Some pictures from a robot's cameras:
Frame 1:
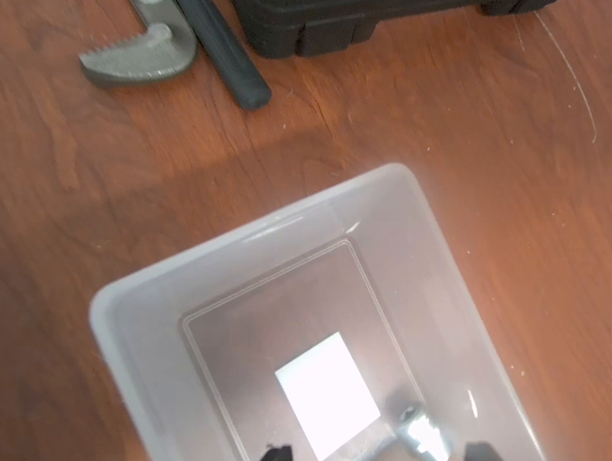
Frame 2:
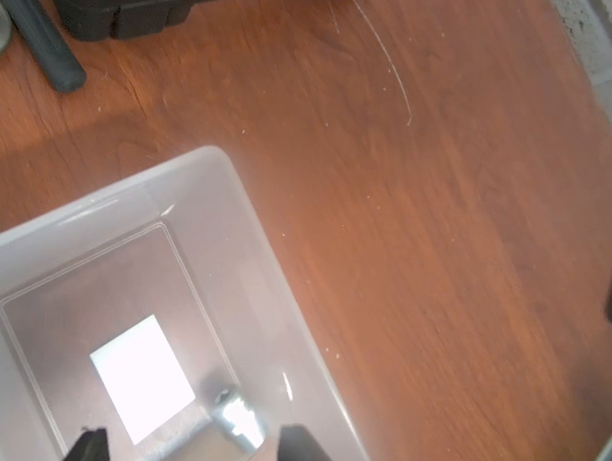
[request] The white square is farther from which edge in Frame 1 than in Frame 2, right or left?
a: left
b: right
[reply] a
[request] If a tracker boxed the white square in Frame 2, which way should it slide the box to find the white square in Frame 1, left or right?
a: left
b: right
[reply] b
